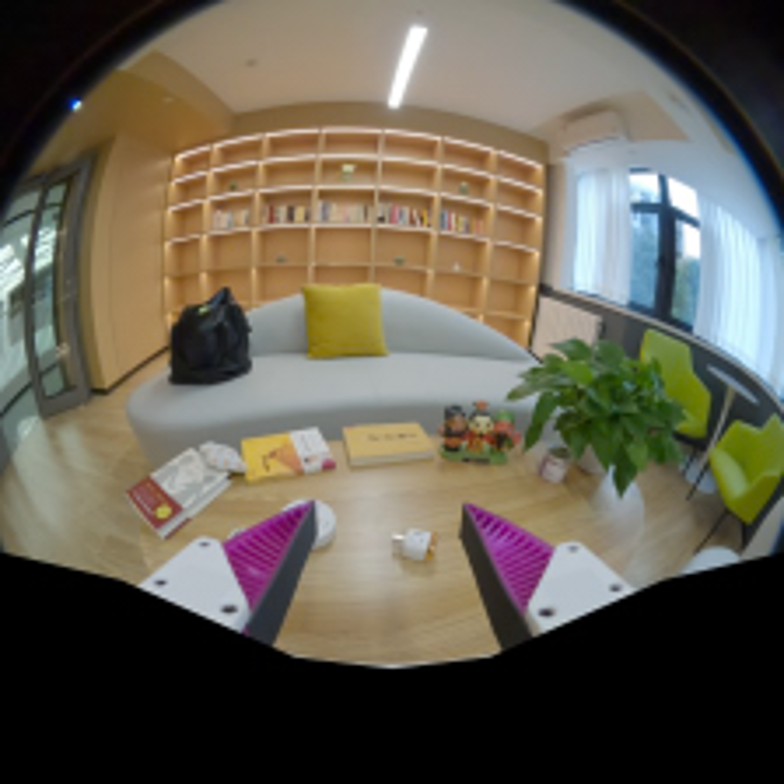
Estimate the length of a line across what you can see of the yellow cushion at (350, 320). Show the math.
Physical span ≈ 36.2 cm
Endpoints: (306, 320), (379, 320)
Span in the image = 379 - 306 = 73 px
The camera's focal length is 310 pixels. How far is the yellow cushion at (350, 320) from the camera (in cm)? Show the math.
Depth = focal length · physical span / span in the image = 310 · 36.2 / 73 = 153.7 cm
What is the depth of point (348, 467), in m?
0.661
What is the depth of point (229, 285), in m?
2.621
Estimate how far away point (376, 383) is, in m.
1.224
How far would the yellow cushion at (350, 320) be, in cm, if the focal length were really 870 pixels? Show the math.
Depth = focal length · physical span / span in the image = 870 · 36.2 / 73 = 431.4 cm
